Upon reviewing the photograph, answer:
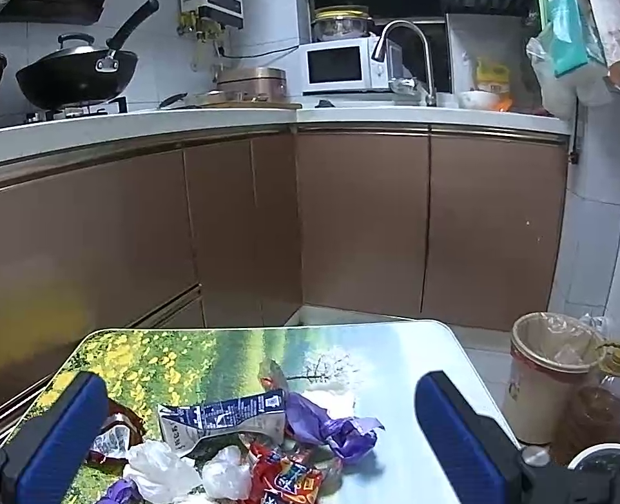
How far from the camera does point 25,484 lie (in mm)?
56

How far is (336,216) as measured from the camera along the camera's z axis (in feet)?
4.41

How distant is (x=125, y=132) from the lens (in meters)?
0.60

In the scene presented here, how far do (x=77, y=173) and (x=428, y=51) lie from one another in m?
1.39

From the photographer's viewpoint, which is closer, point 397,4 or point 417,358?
point 417,358

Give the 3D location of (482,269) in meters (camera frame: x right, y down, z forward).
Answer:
(0.566, 0.052, 1.211)

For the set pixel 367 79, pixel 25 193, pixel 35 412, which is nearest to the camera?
pixel 35 412

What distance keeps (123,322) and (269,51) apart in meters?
1.57

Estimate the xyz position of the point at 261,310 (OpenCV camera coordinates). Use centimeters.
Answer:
(-14.6, 17.6, 118.4)

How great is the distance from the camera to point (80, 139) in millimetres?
510

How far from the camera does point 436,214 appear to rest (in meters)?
1.22

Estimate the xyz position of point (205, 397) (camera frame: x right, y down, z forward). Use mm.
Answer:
(-123, 176, 444)

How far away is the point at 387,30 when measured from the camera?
1340mm

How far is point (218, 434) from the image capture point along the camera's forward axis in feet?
1.14

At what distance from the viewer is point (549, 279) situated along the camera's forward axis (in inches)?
44.67

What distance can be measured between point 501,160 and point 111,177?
1050mm

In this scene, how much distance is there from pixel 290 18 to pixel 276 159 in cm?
98.0

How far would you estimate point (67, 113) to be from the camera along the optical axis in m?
0.79

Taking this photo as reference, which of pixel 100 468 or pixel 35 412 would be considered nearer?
pixel 100 468

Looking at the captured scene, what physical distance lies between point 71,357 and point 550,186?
50.55 inches

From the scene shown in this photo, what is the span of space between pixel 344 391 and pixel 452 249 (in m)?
0.90

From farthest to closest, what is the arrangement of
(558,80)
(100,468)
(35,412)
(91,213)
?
(558,80) → (91,213) → (35,412) → (100,468)
